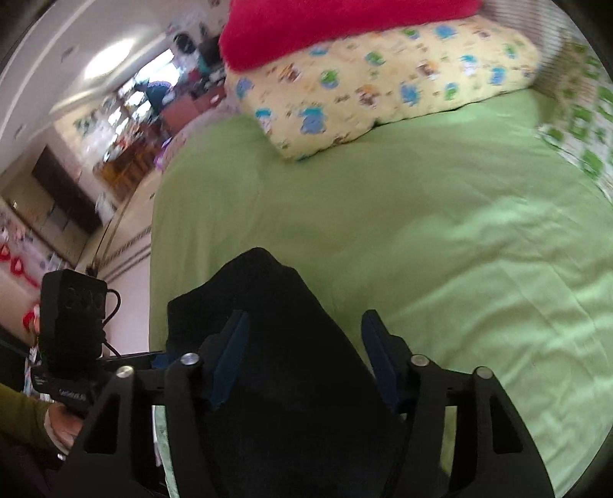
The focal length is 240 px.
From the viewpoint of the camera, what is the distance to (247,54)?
20.4 centimetres

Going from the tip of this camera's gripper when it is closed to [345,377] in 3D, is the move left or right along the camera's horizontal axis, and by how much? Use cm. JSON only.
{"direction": "right", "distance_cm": 2.1}

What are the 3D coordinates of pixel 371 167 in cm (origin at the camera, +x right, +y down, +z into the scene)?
(7.3, -9.1, 23.8)

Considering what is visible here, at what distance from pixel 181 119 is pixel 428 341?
2.546 meters

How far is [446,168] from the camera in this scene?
0.653 feet

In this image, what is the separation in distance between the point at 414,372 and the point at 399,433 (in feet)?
0.198

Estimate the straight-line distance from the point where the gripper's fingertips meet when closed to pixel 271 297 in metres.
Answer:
0.026

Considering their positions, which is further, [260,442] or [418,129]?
[418,129]

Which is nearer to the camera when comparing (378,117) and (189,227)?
(378,117)

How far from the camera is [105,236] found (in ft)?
9.038

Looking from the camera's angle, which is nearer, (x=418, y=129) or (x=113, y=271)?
(x=418, y=129)

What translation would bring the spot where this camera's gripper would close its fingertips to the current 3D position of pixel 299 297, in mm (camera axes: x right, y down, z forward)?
(-4, -10, 9)

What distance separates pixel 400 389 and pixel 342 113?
0.272 m

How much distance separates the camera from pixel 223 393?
71 mm

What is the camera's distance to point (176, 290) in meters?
0.246

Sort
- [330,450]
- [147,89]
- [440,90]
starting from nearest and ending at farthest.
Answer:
[330,450]
[440,90]
[147,89]

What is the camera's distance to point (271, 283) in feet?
0.471

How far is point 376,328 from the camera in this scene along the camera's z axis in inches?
3.63

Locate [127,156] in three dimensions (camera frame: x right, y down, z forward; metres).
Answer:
(-2.938, -1.580, 2.848)

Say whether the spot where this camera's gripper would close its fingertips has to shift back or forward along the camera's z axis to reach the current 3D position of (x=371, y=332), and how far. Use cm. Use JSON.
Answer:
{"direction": "back", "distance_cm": 3.5}

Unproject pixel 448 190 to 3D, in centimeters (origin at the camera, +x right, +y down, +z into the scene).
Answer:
(13.5, -5.8, 18.6)

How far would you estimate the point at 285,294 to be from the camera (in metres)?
0.140

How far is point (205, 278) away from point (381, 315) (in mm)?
181

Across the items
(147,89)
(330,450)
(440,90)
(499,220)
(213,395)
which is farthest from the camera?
(147,89)

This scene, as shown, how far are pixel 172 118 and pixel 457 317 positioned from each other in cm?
257.1

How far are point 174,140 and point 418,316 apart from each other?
1.833 feet

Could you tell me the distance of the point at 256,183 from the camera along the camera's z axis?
0.941 ft
